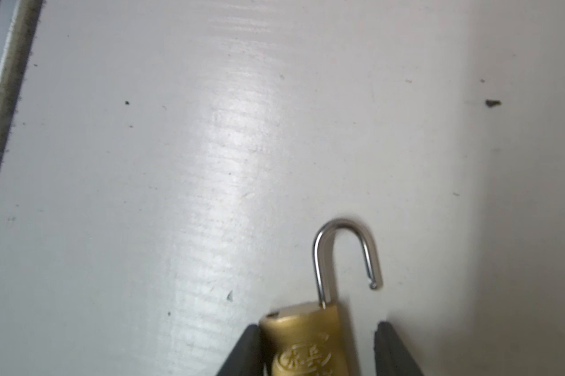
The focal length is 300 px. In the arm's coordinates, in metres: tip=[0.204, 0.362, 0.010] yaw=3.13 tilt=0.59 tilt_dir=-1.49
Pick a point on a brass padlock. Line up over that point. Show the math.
Brass padlock: pixel (304, 336)
Going straight down, the gripper lands at: (316, 340)
Gap right in the picture ≈ -0.003 m
Gap up in the picture ≈ 0.003 m
Picture right, in the arm's axes = (cos(yaw), sin(yaw)) = (cos(3.13), sin(3.13)) = (-1.000, 0.012)
Picture up, in the arm's axes = (-sin(yaw), cos(yaw)) = (-0.012, -1.000)
Move = gap right · picture right + gap up · picture up = -0.003 · (-1.000, 0.012) + 0.003 · (-0.012, -1.000) = (0.003, -0.003) m
Target = tip + move = (0.204, 0.362) + (0.003, -0.003) = (0.207, 0.359) m
Distance to move = √(0.003² + (-0.003)²) = 0.004 m
Lined up to begin with (within 0.02 m)? 0.004 < 0.02, so yes
